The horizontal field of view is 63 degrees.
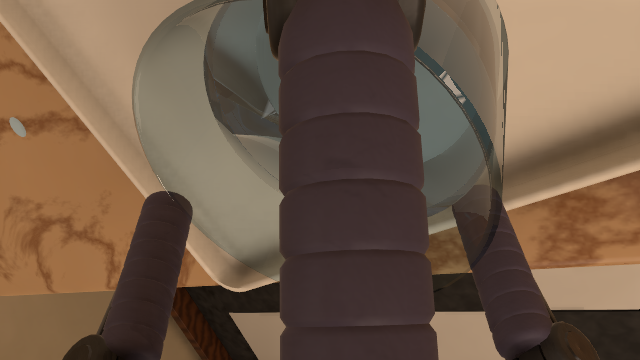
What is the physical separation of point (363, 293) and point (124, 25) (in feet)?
0.875

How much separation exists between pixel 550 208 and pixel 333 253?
0.203 metres

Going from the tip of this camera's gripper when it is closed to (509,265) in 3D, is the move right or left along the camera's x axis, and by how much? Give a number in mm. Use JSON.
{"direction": "right", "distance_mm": 45}

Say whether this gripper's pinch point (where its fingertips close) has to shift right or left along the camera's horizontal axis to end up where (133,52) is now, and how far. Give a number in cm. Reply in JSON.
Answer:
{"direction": "left", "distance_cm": 10.0}

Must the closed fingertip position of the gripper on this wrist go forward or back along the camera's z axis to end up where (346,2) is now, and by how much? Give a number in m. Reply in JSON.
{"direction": "back", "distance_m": 0.083}

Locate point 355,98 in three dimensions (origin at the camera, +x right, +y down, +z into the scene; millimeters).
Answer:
(3, -7, 45)

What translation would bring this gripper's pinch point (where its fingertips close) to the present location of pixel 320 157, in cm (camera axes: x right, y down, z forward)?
(-0.1, 0.7, -8.6)

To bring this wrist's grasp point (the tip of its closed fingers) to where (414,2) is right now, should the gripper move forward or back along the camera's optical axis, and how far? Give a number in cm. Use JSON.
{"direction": "back", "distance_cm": 7.9}

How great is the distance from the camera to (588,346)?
0.116 meters

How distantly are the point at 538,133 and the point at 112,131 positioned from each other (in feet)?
0.753

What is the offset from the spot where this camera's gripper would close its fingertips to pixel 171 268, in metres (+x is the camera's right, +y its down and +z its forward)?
(-0.038, 0.031, 0.000)

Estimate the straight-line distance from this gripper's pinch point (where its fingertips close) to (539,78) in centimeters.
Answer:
10.2

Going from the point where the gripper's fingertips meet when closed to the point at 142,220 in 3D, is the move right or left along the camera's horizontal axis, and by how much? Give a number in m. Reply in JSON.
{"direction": "left", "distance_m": 0.048}

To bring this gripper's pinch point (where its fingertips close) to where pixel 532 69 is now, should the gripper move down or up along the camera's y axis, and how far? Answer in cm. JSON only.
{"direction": "up", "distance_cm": 3.1}

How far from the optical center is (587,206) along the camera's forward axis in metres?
0.213

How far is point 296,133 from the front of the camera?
47mm

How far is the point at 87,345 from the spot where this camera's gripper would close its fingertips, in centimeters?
7.1

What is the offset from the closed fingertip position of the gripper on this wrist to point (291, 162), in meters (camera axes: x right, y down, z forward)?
(-0.004, 0.008, -0.084)

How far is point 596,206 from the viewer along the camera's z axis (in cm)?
21.1

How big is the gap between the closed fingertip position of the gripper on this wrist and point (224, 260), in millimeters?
216
